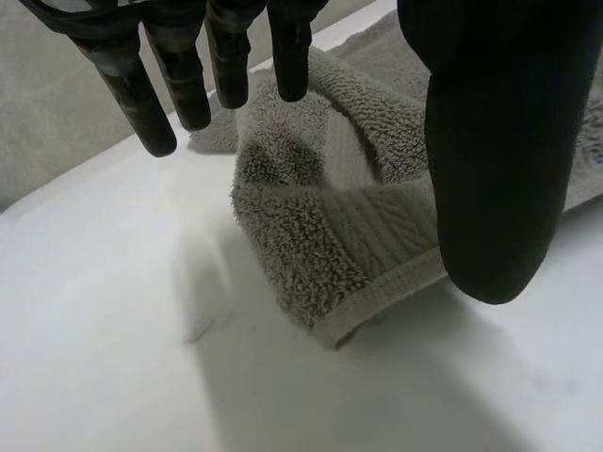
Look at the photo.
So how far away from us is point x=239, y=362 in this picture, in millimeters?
148 mm
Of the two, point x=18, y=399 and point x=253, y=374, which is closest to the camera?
point x=253, y=374
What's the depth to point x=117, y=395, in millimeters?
159 mm
